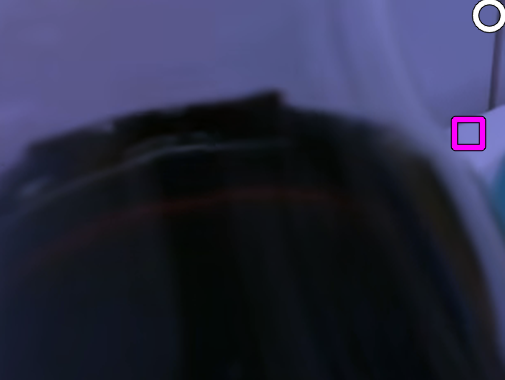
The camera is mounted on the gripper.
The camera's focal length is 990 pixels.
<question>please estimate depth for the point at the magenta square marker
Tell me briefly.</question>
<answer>I'd estimate 39.8 centimeters.</answer>
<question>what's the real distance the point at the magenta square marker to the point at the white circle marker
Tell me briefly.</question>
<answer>I'd say 4.8 centimeters.</answer>
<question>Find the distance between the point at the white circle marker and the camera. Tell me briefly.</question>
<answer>It's about 39.5 centimeters away.</answer>
